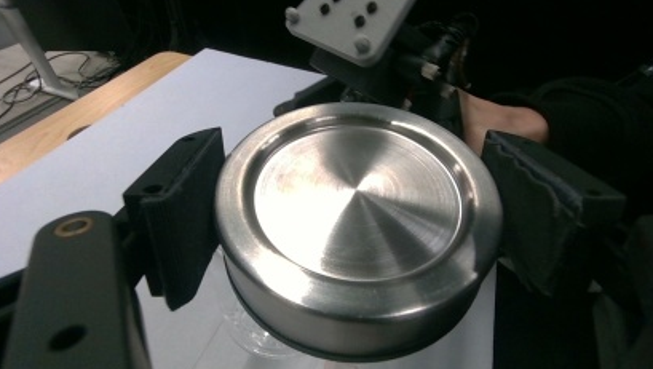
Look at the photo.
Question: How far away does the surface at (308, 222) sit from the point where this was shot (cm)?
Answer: 8 cm

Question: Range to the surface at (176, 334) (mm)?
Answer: 263 mm

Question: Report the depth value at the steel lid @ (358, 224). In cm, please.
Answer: 8 cm

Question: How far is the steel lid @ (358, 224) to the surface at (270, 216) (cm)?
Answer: 2 cm

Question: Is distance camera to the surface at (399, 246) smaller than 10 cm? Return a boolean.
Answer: True

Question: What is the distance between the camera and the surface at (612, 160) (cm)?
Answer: 25 cm

